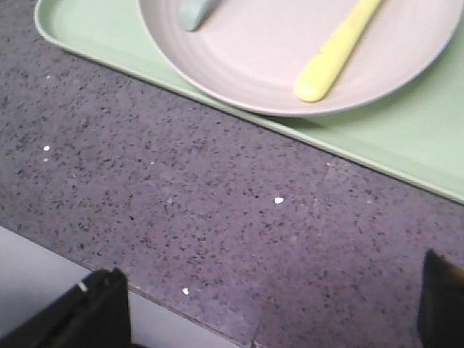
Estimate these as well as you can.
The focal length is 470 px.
(1) Current distance from fingertips to the plate near [280, 9]? Report lengths in inches. Number only.
Solution: 11.1
